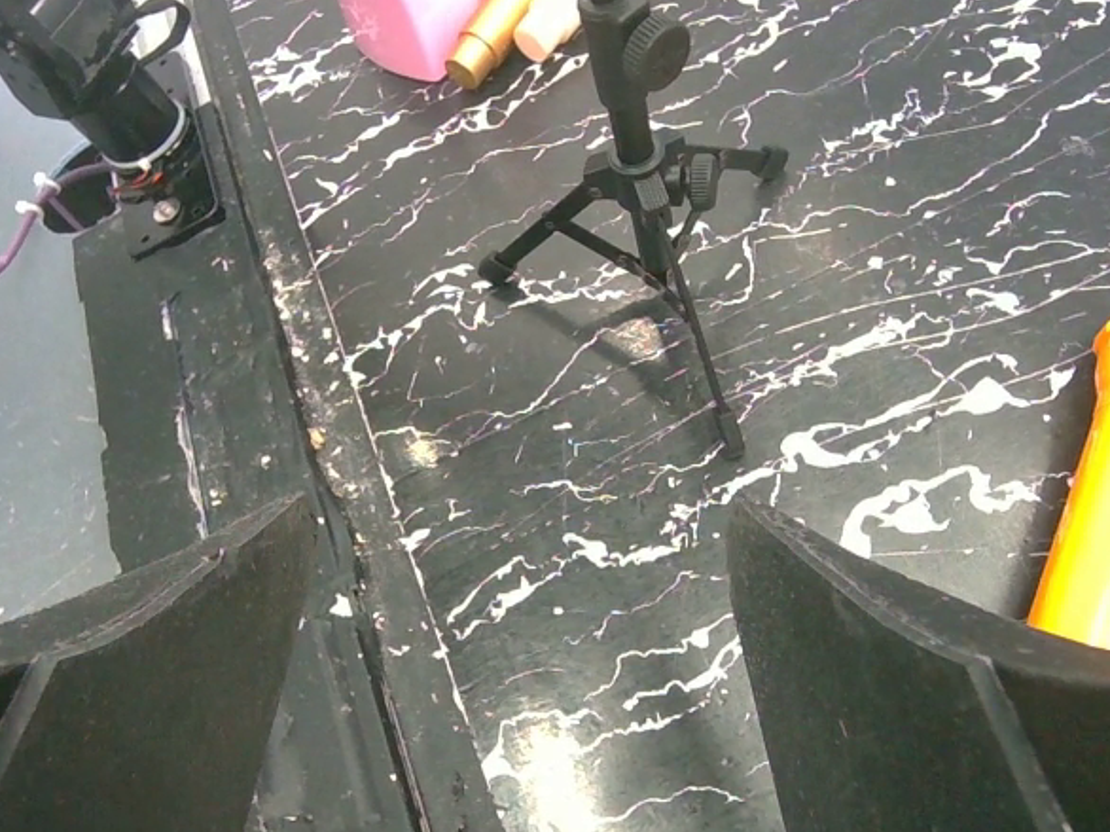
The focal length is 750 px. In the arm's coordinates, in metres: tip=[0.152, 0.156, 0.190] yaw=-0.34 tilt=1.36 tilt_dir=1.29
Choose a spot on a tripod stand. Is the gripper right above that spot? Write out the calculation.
Tripod stand: at (656, 171)
Spot straight below the gripper: (630, 662)
Offset right in the image ≈ 0.033 m
Offset up in the image ≈ 0.160 m
Image right, in the arm's axes = (cos(yaw), sin(yaw)) = (cos(-0.34), sin(-0.34)) = (0.943, -0.333)
Image up, in the arm's axes = (-sin(yaw), cos(yaw)) = (0.333, 0.943)
Move = offset right * image right + offset up * image up = 0.033 * (0.943, -0.333) + 0.160 * (0.333, 0.943) = (0.084, 0.140) m
Target = tip + move = (0.152, 0.156) + (0.084, 0.140) = (0.236, 0.296) m
Length of the move = sqrt(0.084^2 + 0.140^2) = 0.163 m
Lined up (within 0.02 m)? 0.163 >= 0.02, so no
